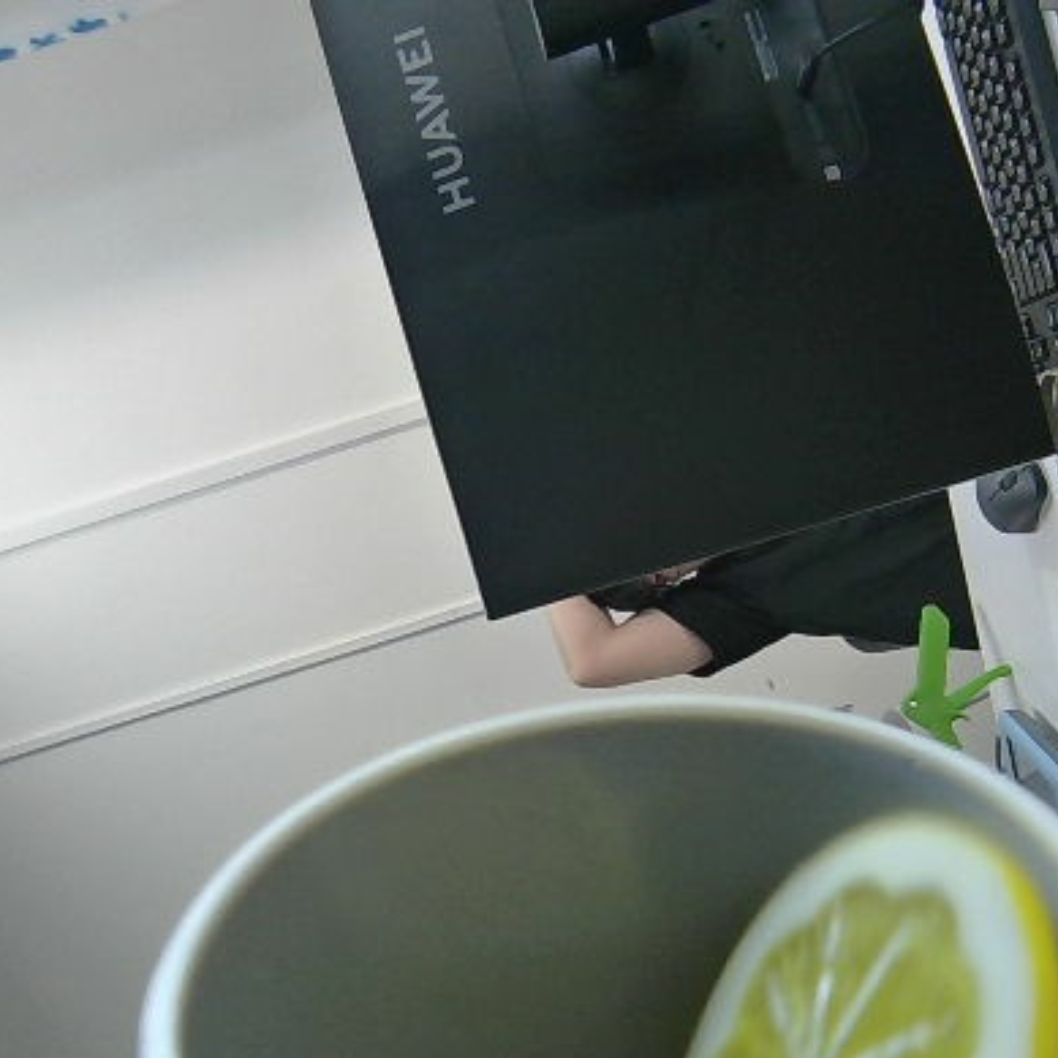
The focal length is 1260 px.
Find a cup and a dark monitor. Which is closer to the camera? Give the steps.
Cup: at (428, 999), depth ≈ 13.5 cm
Dark monitor: at (689, 243), depth ≈ 67.0 cm
Compare the depths: 13.5 < 67.0
Closer: cup
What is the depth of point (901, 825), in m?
0.122
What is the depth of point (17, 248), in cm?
246.2
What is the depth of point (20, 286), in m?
2.481
